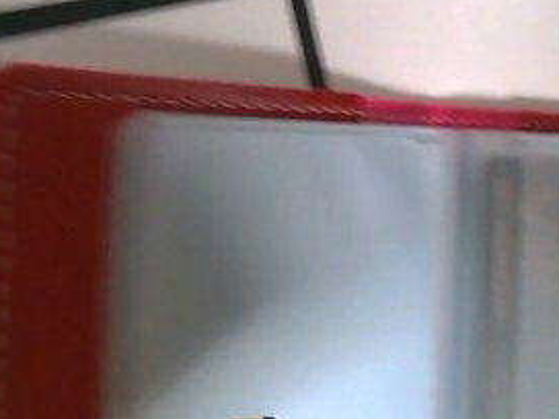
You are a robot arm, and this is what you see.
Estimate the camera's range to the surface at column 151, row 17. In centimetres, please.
Estimated at 12.3 cm.
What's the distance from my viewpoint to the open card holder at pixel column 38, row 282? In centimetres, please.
Depth: 11.7 cm.
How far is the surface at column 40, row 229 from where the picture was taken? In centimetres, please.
It's roughly 11.7 cm from the lens.
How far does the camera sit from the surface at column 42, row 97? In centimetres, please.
The depth is 11.7 cm.
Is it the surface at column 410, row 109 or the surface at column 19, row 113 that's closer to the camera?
I'd say the surface at column 19, row 113.
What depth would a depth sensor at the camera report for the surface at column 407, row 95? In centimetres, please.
The camera is 14.5 cm from the surface at column 407, row 95.
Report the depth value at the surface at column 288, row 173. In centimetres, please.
Around 13.5 cm.
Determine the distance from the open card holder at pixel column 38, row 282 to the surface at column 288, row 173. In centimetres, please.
Close to 4.2 cm.
